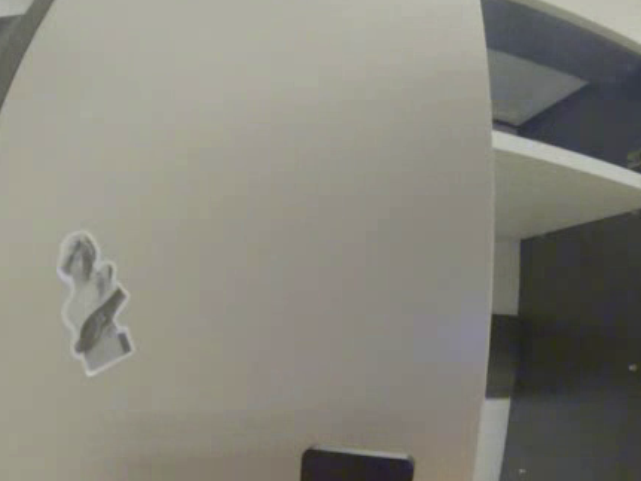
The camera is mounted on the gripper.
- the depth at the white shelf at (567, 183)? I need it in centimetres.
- 33.5cm
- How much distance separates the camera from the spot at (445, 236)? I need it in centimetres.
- 16.7cm
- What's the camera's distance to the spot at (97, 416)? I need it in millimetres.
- 188mm
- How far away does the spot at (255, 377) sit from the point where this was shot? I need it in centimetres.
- 16.3cm
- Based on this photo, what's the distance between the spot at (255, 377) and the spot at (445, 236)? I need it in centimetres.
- 9.0cm
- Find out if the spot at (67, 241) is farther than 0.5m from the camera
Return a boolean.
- False
